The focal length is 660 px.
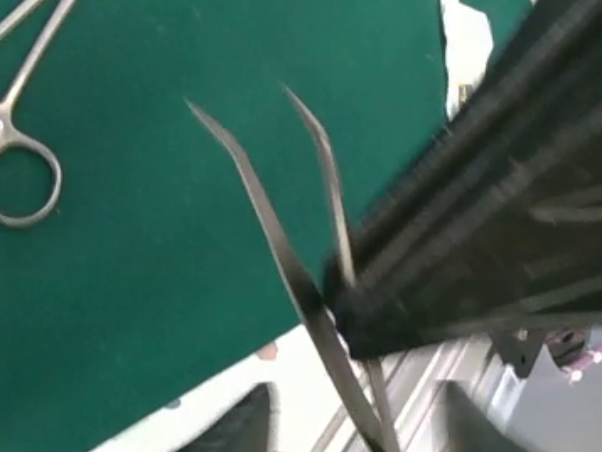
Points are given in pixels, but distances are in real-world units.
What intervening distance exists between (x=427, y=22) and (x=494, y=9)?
3.53 inches

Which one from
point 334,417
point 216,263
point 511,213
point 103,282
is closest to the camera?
point 511,213

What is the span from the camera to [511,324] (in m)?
0.11

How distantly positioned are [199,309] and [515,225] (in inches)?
7.06

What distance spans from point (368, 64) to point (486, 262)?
265 millimetres

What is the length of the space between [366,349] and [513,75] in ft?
0.16

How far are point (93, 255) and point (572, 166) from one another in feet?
0.58

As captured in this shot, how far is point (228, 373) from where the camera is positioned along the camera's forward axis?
0.27 metres

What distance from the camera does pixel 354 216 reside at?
331mm

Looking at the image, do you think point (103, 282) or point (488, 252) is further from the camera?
point (103, 282)

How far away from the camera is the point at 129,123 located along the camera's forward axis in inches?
9.87

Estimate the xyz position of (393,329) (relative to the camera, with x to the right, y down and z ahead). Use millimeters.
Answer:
(15, 17, 105)

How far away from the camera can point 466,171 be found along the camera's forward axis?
10.1cm

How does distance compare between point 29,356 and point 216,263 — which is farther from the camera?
point 216,263

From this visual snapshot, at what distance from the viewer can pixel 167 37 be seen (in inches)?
10.50

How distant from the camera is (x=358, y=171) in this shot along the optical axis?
33.7 centimetres

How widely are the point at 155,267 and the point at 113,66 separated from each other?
7.3 centimetres

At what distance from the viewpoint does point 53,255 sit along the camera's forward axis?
22.5 cm

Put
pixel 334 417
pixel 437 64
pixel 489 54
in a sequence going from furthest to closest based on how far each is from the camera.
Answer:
pixel 489 54 → pixel 437 64 → pixel 334 417

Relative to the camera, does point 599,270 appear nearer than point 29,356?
Yes

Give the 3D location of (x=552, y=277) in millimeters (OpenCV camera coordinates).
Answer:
(44, 9, 110)

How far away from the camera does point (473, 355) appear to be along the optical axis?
399mm

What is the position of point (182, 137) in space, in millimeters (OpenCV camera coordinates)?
(-44, -34, 266)
